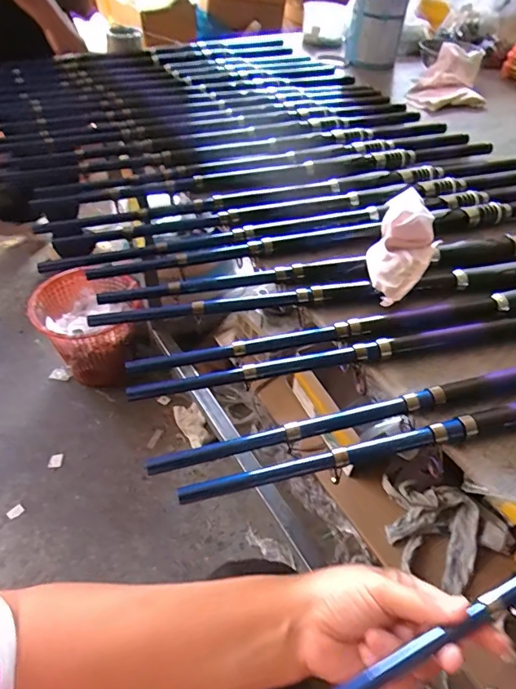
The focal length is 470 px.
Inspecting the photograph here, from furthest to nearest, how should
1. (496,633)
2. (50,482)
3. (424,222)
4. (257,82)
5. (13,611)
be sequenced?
1. (50,482)
2. (257,82)
3. (424,222)
4. (13,611)
5. (496,633)

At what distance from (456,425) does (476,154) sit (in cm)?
57.5

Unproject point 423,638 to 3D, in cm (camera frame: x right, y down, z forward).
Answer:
(9.9, 17.4, 28.4)

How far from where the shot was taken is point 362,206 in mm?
618

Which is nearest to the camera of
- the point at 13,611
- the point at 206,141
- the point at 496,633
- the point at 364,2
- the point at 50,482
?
the point at 496,633

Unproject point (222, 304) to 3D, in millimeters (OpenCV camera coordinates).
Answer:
(-35, -42, 474)

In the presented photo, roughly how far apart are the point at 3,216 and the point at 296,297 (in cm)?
153.8

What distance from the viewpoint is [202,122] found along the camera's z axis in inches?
30.19

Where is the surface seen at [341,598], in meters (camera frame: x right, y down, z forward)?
(0.055, 0.166, 0.312)

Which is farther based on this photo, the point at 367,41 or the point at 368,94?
the point at 367,41

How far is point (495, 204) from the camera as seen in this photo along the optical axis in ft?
2.034

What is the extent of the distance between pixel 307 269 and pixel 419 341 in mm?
147

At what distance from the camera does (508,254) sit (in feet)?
1.839

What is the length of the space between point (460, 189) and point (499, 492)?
45.8 cm

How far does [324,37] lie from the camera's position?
1196 mm

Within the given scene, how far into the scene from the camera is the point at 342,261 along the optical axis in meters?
0.530

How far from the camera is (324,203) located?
2.052 feet

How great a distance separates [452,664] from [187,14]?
105.58 inches

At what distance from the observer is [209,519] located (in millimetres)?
1136

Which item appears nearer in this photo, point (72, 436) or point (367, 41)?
point (367, 41)

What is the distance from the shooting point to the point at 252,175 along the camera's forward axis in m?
0.653

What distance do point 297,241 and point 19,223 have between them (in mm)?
1459

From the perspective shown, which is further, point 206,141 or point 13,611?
point 206,141
